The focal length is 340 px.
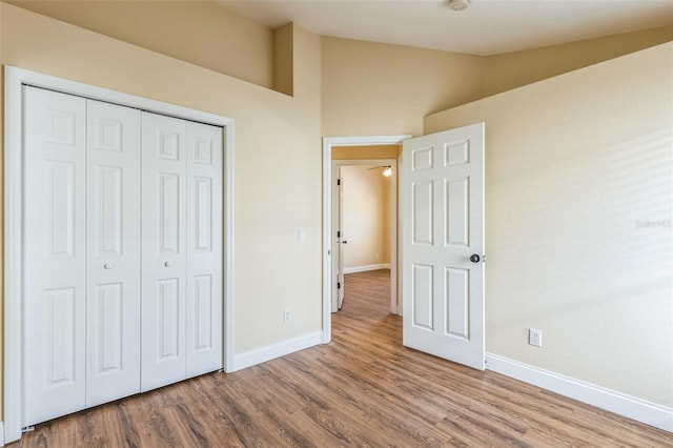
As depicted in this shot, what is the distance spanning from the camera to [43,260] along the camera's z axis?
6.54ft

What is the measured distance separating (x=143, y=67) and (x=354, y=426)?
9.05 ft

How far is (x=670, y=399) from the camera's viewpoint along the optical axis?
6.59 feet

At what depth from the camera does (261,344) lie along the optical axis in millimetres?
2998

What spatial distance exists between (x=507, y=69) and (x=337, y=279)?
3.16 meters

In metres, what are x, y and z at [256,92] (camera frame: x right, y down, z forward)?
(-0.71, -1.16, 2.96)

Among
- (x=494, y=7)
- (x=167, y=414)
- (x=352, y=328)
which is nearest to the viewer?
(x=167, y=414)

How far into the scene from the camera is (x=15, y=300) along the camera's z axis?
6.15ft

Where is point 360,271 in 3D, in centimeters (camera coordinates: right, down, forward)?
(58, 117, 818)

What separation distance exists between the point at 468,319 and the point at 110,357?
107 inches

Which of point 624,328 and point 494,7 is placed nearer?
point 624,328

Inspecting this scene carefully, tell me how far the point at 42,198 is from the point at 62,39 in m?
0.96

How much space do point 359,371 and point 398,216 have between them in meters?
2.34

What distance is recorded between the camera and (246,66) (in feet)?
10.3

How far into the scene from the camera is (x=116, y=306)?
2.28 meters

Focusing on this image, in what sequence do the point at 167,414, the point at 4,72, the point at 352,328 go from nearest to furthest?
the point at 4,72, the point at 167,414, the point at 352,328

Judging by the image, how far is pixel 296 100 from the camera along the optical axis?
324 centimetres

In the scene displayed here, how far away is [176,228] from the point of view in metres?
2.55

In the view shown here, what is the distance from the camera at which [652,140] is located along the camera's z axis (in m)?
2.06

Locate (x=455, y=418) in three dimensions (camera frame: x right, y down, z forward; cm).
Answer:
(76, 124, 214)

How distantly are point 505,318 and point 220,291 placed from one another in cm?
236

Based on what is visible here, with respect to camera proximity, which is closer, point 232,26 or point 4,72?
point 4,72

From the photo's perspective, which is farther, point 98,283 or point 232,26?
point 232,26
